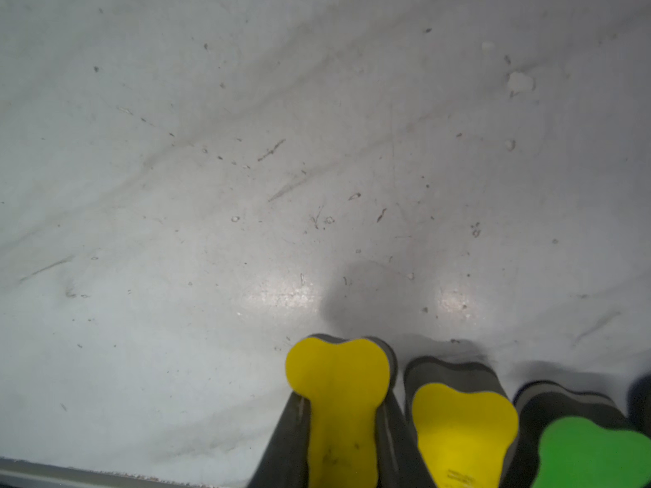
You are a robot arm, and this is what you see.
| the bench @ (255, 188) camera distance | 11.8 cm. |
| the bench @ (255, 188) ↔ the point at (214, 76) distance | 4.2 cm. |
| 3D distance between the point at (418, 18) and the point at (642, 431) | 16.4 cm. |
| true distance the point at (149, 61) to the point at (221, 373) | 13.1 cm. |
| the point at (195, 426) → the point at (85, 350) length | 6.9 cm. |
